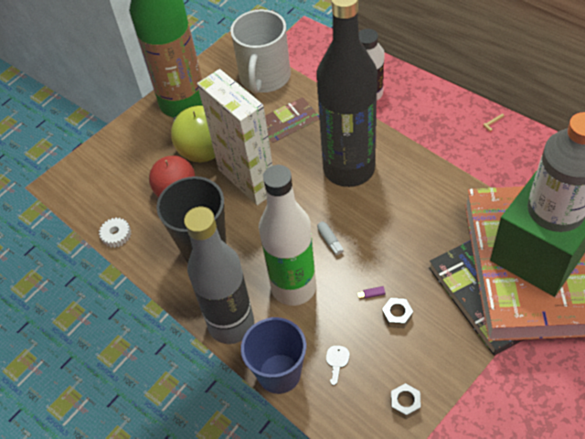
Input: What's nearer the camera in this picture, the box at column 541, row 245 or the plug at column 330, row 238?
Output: The box.
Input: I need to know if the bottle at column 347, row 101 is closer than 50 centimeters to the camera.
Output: No.
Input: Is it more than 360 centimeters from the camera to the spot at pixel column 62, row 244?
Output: No.
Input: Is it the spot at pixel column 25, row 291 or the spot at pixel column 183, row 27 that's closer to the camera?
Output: The spot at pixel column 183, row 27.
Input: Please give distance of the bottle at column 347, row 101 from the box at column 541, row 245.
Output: 28.6 centimeters.
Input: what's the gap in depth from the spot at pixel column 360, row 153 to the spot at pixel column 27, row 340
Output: 95.3 centimeters.
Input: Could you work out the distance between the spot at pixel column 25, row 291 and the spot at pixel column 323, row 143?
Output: 131.4 centimeters.
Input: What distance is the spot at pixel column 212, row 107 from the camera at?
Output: 98.3 centimeters.
